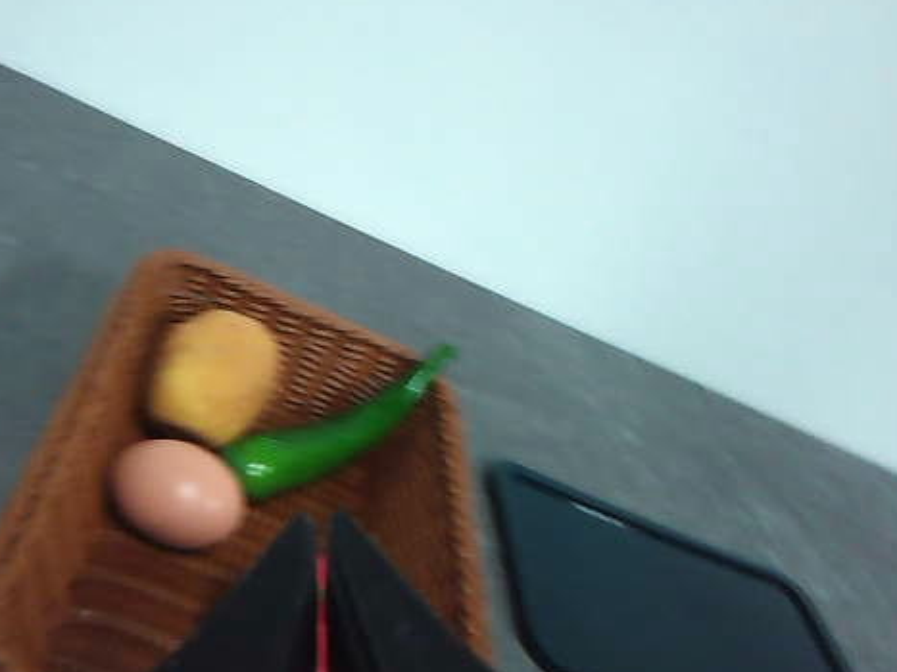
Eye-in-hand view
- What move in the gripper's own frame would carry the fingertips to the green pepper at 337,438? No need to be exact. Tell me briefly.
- The gripper should go 1cm right, 14cm down and 30cm forward.
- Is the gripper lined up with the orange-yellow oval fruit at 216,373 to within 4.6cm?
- Nope.
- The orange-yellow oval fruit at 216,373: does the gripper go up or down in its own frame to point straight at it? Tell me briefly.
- The gripper should go down.
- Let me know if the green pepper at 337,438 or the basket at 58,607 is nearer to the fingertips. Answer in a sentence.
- Checking the green pepper at 337,438 against the basket at 58,607, the one nearer my gripper is the basket.
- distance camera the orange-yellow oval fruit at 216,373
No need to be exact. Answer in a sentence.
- In this image, the depth of the orange-yellow oval fruit at 216,373 is roughly 41cm.
